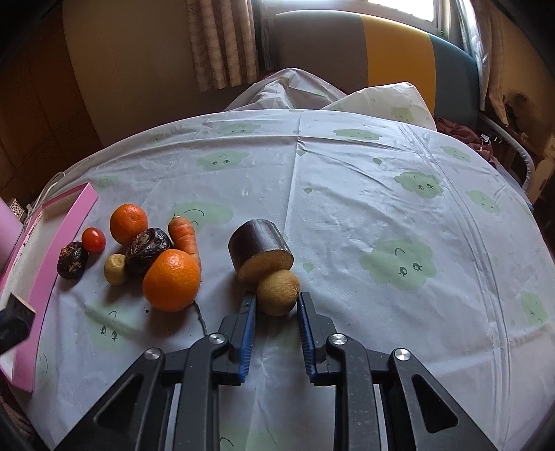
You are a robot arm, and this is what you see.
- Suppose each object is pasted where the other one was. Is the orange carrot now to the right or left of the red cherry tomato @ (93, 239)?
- Left.
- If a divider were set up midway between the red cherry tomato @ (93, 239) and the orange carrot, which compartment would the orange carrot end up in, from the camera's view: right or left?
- Right.
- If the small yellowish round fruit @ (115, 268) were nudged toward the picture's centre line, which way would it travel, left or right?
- Right.
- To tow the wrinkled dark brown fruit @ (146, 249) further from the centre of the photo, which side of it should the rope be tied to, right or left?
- Left.
